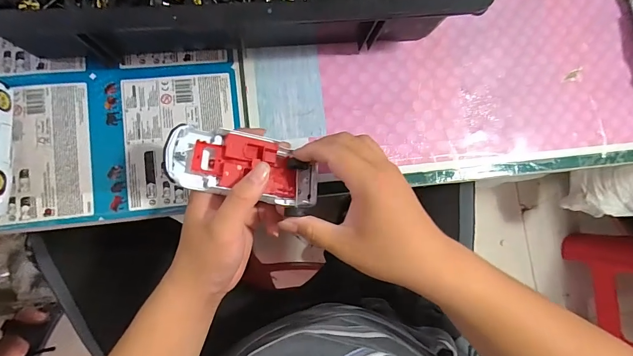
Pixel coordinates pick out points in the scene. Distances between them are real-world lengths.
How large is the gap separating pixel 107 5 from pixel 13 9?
2.73 inches

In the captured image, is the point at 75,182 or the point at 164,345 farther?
the point at 75,182

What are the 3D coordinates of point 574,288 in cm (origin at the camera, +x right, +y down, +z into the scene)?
(80.5, 34.3, 108.5)

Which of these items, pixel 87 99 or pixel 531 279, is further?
pixel 531 279

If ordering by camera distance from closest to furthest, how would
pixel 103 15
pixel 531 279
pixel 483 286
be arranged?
1. pixel 483 286
2. pixel 103 15
3. pixel 531 279

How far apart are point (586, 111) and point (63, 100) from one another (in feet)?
1.86

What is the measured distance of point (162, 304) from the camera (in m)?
0.28

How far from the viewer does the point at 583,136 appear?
15.61 inches

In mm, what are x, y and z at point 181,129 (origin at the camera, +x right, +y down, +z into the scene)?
(-109, -40, 282)

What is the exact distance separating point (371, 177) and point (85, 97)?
30.0 centimetres

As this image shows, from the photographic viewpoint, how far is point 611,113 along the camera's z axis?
0.40m

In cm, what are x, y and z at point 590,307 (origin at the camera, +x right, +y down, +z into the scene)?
(81.9, 38.6, 104.0)

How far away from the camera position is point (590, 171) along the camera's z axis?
2.744 ft

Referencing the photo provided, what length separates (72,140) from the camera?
344mm

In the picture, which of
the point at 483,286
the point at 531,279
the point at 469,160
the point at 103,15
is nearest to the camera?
the point at 483,286

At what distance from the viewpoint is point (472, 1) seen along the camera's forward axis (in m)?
0.30

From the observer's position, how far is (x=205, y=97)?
364 mm

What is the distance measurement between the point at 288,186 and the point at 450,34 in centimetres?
25.7

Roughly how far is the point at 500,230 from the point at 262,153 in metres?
1.08

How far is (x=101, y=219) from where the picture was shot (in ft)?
1.11

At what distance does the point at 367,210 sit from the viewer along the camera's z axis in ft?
0.86

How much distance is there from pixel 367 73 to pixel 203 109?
18.1 cm
